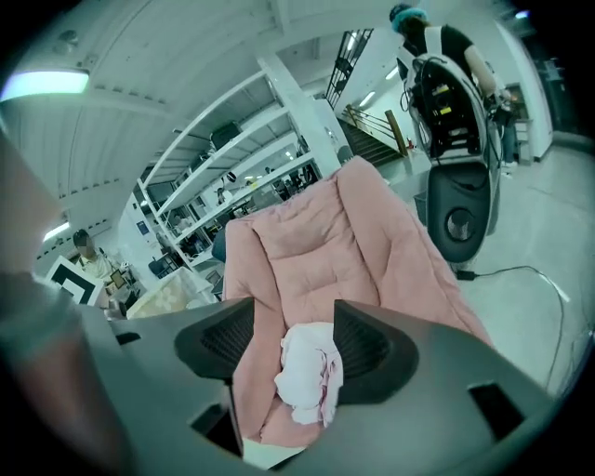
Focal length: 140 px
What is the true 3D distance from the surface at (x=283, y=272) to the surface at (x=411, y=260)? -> 39.4 centimetres
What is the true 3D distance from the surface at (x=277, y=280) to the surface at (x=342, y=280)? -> 22.9 centimetres
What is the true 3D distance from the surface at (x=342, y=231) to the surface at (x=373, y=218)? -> 11.6 centimetres
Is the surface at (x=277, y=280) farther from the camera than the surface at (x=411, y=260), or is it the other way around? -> the surface at (x=277, y=280)
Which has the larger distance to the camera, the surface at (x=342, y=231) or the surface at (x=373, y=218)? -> the surface at (x=342, y=231)
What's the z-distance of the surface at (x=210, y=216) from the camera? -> 125.9 centimetres
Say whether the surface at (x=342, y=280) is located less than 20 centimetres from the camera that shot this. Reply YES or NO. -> NO
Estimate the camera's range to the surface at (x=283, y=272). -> 49.7 centimetres
